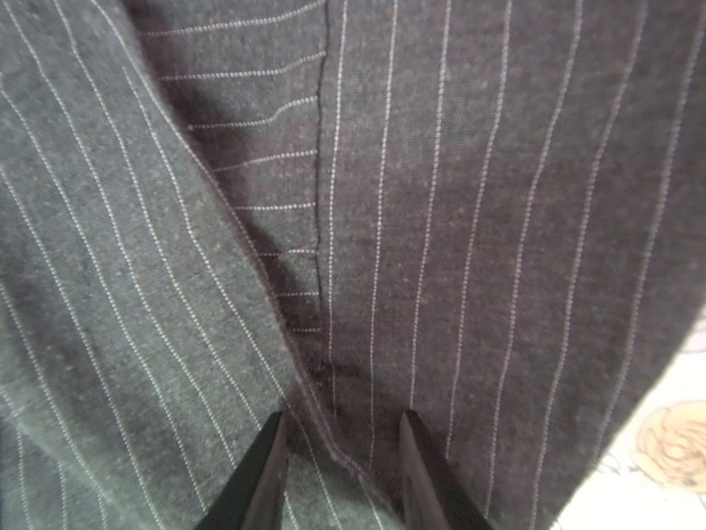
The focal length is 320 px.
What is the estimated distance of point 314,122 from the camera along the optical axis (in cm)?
8.0

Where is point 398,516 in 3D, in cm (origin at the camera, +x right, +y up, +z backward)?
(1.3, -7.0, -9.8)

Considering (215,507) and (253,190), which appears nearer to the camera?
(215,507)

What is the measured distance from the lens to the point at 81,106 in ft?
0.25

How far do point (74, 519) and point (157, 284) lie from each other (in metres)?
0.09

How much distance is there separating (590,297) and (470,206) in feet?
0.11

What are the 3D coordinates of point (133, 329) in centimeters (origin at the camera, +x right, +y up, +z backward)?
(-6.2, -1.7, -8.8)

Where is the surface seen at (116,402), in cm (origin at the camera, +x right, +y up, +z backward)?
(-6.9, -3.7, -9.2)

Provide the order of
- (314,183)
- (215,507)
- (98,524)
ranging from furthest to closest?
(98,524), (314,183), (215,507)

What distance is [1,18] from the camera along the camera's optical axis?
7.4 centimetres

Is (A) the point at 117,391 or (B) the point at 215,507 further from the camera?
(A) the point at 117,391

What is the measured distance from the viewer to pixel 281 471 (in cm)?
8.9

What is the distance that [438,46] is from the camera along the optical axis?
0.07 meters

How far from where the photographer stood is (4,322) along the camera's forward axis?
85mm

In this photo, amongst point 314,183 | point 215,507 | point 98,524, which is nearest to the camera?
point 215,507

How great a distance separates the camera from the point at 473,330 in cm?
8.5

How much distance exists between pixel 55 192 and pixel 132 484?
8.0 centimetres

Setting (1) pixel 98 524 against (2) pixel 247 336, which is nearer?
(2) pixel 247 336

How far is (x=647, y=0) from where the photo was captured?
6.6cm

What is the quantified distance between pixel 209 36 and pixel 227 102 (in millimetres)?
15

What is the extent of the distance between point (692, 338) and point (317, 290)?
0.10 metres

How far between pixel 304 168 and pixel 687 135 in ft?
0.27

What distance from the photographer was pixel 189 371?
89 millimetres
